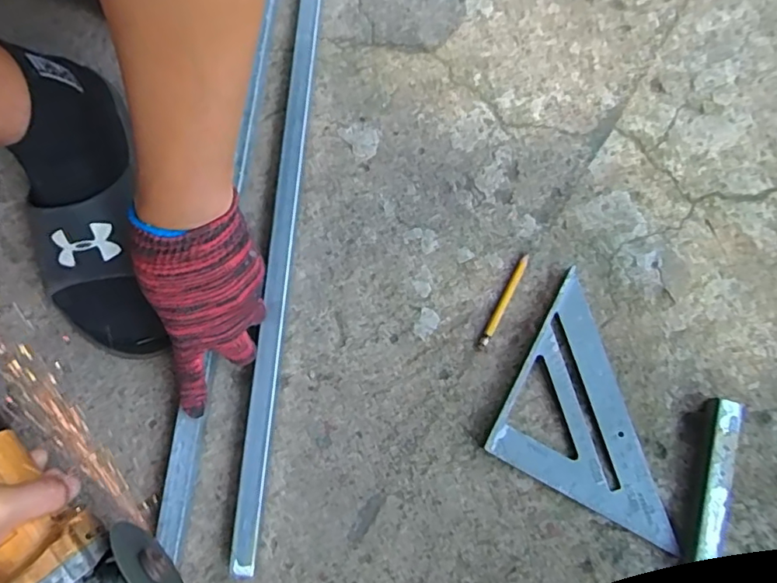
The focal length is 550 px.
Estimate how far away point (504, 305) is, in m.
0.501
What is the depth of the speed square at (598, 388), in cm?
47.5
